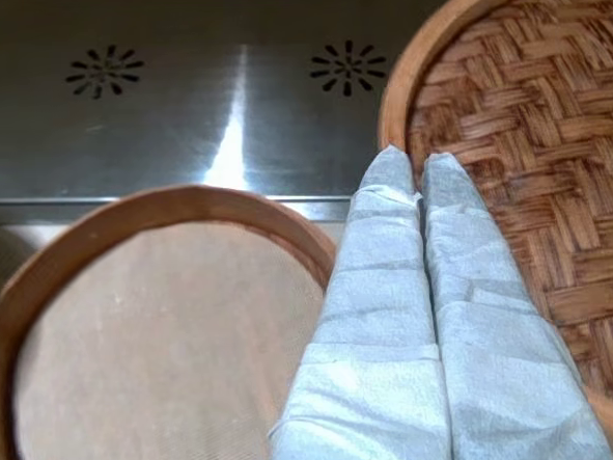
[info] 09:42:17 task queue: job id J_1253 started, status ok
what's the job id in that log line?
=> the job id is J_1253.
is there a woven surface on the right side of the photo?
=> yes, there is
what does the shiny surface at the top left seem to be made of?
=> metal, probably stainless steel
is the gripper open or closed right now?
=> it looks closed or nearly closed, with just a thin gap between the fingers.
Kindly provide the distance between the surface at x=42, y=378 and the steel drain panel at pixel x=159, y=91. (in cm)
=> As the crow flies, the surface at x=42, y=378 to the steel drain panel at pixel x=159, y=91 is 33.4 centimetres.
